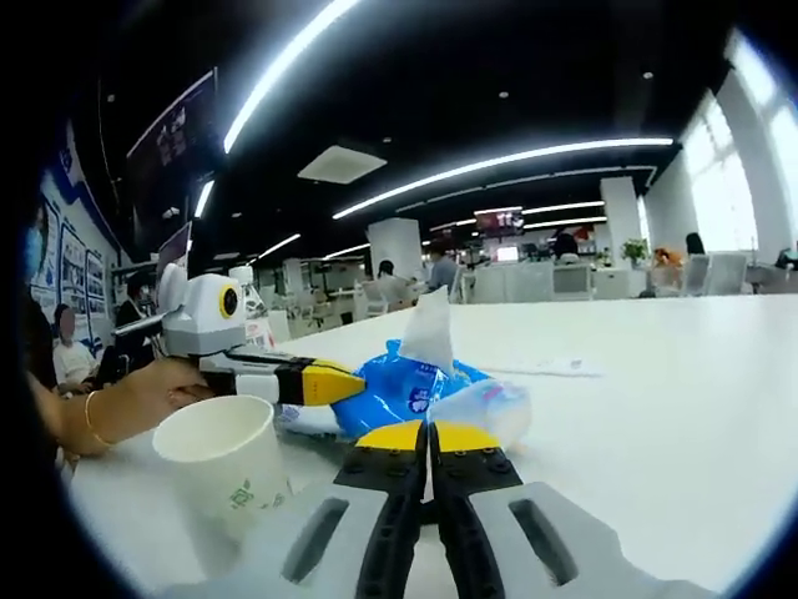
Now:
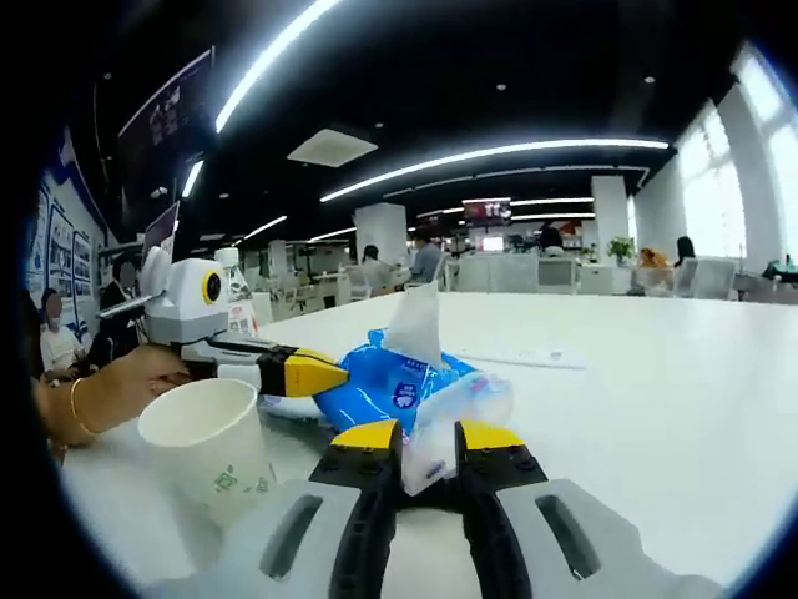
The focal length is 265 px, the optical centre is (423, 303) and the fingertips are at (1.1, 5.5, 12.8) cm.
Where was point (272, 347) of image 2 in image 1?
[289, 359]
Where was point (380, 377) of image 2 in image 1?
[397, 384]
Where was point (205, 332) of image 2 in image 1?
[222, 345]
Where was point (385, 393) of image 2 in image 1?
[402, 399]
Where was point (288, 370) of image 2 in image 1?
[306, 378]
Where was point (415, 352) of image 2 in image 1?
[429, 357]
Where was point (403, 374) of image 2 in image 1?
[417, 379]
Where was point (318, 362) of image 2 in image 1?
[336, 371]
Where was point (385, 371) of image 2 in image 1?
[401, 378]
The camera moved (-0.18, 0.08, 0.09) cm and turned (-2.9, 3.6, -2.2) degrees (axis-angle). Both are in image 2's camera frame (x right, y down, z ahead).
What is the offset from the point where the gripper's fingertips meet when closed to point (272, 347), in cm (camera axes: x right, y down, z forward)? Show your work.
Match in image 1: (289, 359)
Lens distortion: too large to triangulate
Depth by eye ≈ 18.8 cm
Right of the camera ≈ -12.3 cm
Down from the camera ≈ 3.5 cm
From the fingertips = (right, down, depth) − fingertips = (-12.3, 3.5, 18.8) − (1.1, 5.5, 12.8) = (-13.4, -2.0, 6.0) cm
Between the fingers? no
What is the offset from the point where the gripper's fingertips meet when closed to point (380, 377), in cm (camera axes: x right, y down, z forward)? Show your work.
Match in image 1: (397, 384)
Lens distortion: small
Without the rotation = (397, 384) rotated by (2.9, -3.6, 2.2) degrees = (378, 369)
Shift in y = 369 − 377 = -8 px, too small to triangulate
Depth by eye ≈ 17.9 cm
Right of the camera ≈ -3.0 cm
Down from the camera ≈ 5.2 cm
From the fingertips = (right, down, depth) − fingertips = (-3.0, 5.2, 17.9) − (1.1, 5.5, 12.8) = (-4.1, -0.3, 5.1) cm
Between the fingers? no
